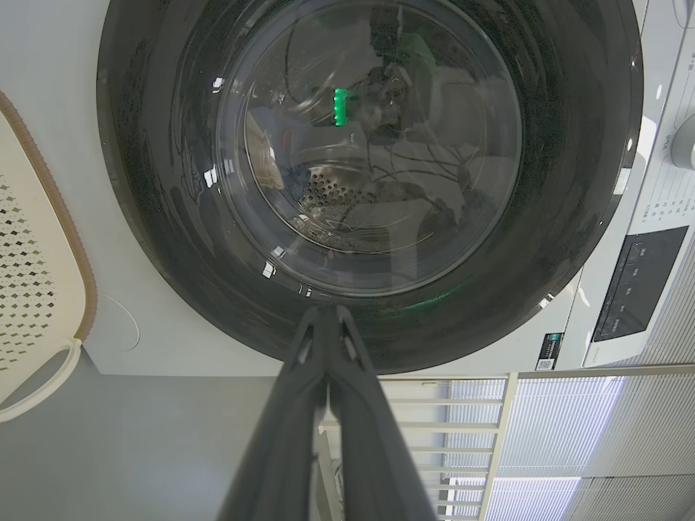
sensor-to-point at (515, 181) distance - 331 millimeters
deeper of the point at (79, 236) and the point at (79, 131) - the point at (79, 236)
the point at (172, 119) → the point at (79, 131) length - 121 millimeters
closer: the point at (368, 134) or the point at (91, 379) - the point at (368, 134)
